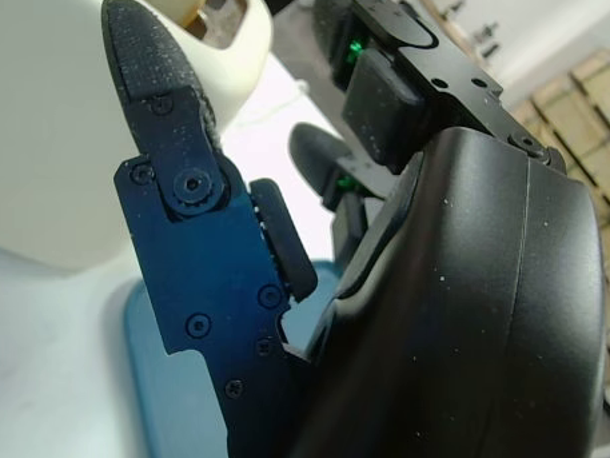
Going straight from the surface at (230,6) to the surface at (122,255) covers 0.166 m.
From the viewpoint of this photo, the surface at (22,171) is 0.179 m away.
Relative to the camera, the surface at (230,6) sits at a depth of 0.194 m.
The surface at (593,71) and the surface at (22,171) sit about 3.066 m from each other.
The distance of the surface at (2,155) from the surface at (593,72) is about 3.069 m.
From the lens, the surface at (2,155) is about 0.173 m away.
